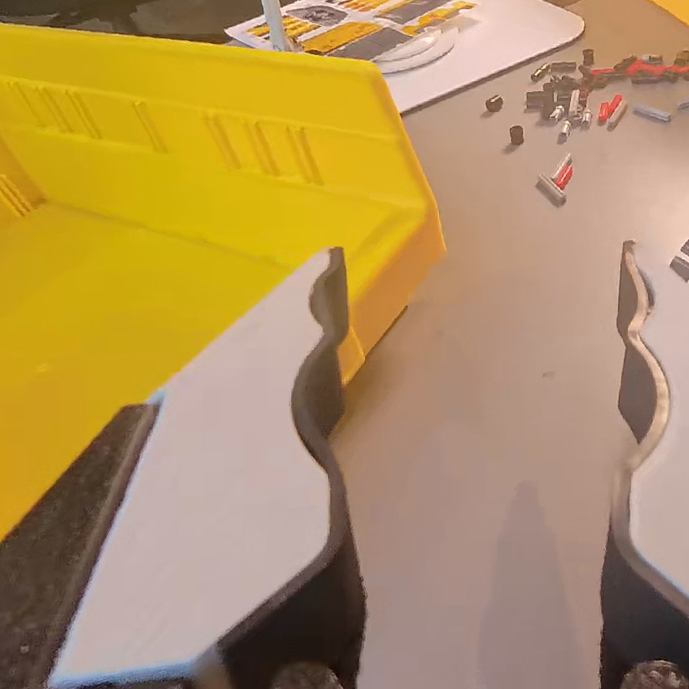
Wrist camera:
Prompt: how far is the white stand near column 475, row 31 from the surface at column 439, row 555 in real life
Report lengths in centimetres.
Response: roughly 38.8 centimeters

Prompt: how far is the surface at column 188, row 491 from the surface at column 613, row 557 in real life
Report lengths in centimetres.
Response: roughly 4.9 centimeters

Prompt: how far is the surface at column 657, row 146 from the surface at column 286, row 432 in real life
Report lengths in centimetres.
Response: roughly 30.9 centimeters

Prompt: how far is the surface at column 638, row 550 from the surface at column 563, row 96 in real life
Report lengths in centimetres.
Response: roughly 36.3 centimeters

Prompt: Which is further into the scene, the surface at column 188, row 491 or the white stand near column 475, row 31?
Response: the white stand near column 475, row 31

